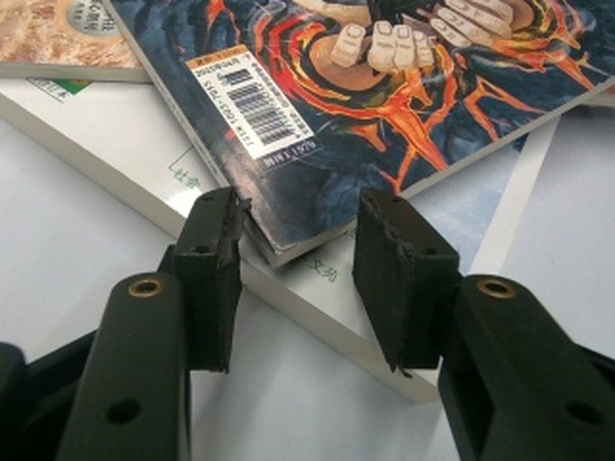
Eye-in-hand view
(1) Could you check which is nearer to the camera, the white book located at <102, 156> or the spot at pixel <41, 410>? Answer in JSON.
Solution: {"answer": "spot at pixel <41, 410>"}
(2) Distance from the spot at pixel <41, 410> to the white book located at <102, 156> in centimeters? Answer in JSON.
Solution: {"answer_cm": 7.7}
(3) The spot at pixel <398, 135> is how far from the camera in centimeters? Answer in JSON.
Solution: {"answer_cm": 11.5}
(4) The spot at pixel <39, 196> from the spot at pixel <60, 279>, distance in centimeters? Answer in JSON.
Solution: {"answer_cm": 3.0}
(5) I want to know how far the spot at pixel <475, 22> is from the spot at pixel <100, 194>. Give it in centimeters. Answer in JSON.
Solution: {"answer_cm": 14.1}
